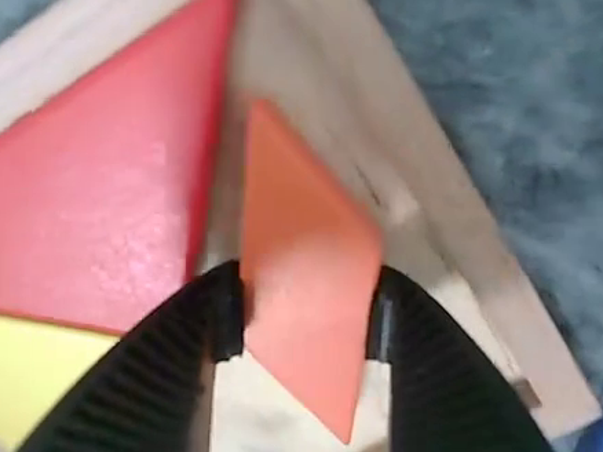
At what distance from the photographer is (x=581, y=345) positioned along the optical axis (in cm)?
12.7

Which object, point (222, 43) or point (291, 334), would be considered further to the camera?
point (291, 334)

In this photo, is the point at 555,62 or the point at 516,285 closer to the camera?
the point at 555,62

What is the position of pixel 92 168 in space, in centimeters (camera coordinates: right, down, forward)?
(-3.8, -1.1, 11.5)

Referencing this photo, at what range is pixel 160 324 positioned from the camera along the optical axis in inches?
4.16

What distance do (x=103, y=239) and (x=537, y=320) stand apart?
0.087 meters

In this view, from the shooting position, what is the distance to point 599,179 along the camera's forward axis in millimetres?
108

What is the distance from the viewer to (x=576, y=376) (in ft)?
0.429

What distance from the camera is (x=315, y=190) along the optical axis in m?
0.112

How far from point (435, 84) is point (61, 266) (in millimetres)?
80

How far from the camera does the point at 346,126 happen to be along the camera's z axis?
0.110 m

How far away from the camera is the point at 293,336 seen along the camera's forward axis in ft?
0.402

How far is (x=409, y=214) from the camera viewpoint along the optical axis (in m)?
0.118

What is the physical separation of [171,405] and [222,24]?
0.059 metres

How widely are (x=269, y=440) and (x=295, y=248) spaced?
0.188 ft

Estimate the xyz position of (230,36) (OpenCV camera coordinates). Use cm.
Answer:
(-1.2, -3.2, 10.4)

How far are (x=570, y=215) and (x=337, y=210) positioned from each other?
43mm

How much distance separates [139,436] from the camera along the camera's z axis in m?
0.086

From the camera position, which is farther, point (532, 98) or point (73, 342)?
point (73, 342)

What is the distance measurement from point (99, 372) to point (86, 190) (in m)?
0.038

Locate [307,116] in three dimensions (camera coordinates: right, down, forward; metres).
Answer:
(0.001, -0.020, 0.110)
